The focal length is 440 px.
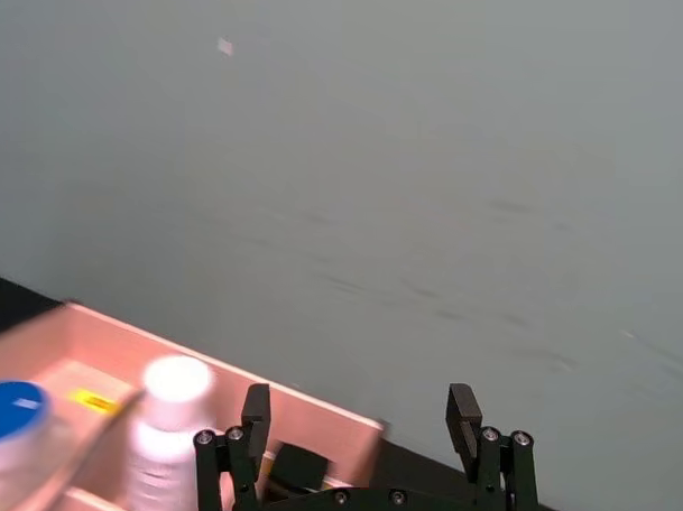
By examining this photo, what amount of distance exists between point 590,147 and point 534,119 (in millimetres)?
52

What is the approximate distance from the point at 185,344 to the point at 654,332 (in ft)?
1.673

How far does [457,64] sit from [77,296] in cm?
54.5

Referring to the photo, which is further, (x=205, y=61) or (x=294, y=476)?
(x=205, y=61)

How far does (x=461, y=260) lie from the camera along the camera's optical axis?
16.88 inches

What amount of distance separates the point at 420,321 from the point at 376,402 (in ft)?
0.384

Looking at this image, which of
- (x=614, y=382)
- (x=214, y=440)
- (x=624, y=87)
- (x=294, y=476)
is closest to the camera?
(x=214, y=440)

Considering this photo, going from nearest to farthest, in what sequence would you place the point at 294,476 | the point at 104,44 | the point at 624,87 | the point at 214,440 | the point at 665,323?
the point at 214,440 → the point at 294,476 → the point at 624,87 → the point at 665,323 → the point at 104,44

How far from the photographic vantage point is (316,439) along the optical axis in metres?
0.333

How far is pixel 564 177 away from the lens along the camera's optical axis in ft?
1.252

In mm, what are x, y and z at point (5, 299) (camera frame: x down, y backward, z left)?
(58, -568, 439)

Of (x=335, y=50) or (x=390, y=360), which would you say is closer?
(x=335, y=50)

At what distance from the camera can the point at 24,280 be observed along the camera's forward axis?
0.608m

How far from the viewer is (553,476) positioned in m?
0.469

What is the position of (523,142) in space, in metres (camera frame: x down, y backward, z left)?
(-0.098, -0.383, -0.158)

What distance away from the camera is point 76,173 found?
52.6cm

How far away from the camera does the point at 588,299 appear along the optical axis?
16.01 inches

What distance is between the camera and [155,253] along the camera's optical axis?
529mm

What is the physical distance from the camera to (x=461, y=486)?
1.502 feet

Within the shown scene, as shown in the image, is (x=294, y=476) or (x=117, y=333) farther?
(x=117, y=333)

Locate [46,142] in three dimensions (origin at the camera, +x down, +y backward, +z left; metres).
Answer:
(-0.136, -0.526, 0.355)

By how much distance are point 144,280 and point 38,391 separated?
11.73 inches

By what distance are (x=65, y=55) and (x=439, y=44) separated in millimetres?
404
